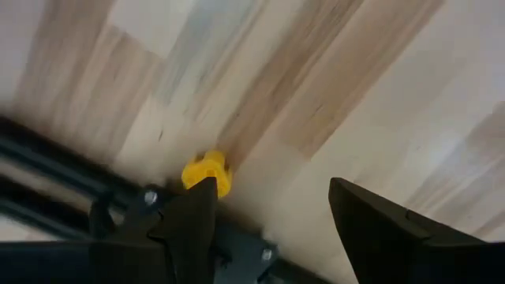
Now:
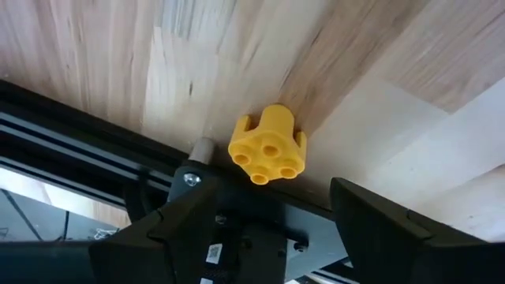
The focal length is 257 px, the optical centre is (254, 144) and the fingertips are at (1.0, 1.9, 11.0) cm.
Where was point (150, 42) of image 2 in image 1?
[142, 105]
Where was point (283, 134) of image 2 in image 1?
[219, 163]
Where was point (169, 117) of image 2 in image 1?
[137, 156]
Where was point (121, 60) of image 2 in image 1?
[114, 117]
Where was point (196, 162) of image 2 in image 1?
[156, 185]
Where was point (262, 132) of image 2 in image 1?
[205, 161]
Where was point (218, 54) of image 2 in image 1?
[184, 115]
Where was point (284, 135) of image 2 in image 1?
[219, 164]
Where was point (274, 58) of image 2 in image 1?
[215, 121]
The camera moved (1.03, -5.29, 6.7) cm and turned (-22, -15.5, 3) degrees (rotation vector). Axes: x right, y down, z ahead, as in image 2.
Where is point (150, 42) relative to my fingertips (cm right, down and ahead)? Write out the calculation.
Same point in image 1: (142, 105)
Lens distortion: small
With the camera's turn undone = (142, 105) rotated by (22, 15.5, -3) degrees = (204, 5)
Disparity in x = 204 - 150 = 54 px
Pixels from centre = 204 - 254 = -50 px
Depth = (focal length · move right - pixels from centre · move ahead) / disparity = (257 · 1.03 - (-50) · 6.7) / 54 = (264.71 - (-335)) / 54 = 599.71 / 54 = 11.1 cm
Right of the camera = (x - centre x) · depth / focal length = (150 - 254) · 11.1 / 257 = -4.5 cm
Down from the camera = (y - centre y) · depth / focal length = (42 - 144) · 11.1 / 257 = -4.4 cm
Offset = (right, down, depth) - fingertips = (-4.5, -4.4, 11.1) - (1.0, 1.9, 11.0) = (-5.5, -6.3, 0.1) cm
Between the fingers? no
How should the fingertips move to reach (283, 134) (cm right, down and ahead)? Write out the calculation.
Same point in image 1: (219, 163)
Lens distortion: small
With the camera's turn undone = (219, 163) rotated by (22, 15.5, -3) degrees = (288, 61)
Disparity in y = 61 - 134 = -73 px
Pixels from centre = 61 - 144 = -83 px
Depth = (focal length · move down - pixels from centre · move ahead) / disparity = (257 · (-5.29) - (-83) · 6.7) / (-73) = (-1359.53 - (-556.1)) / (-73) = -803.43 / (-73) = 11.0 cm
Right of the camera = (x - centre x) · depth / focal length = (283 - 254) · 11.0 / 257 = 1.2 cm
Down from the camera = (y - centre y) · depth / focal length = (134 - 144) · 11.0 / 257 = -0.4 cm
Offset = (right, down, depth) - fingertips = (1.2, -0.4, 11.0) - (1.0, 1.9, 11.0) = (0.2, -2.3, 0.0) cm
Between the fingers? no
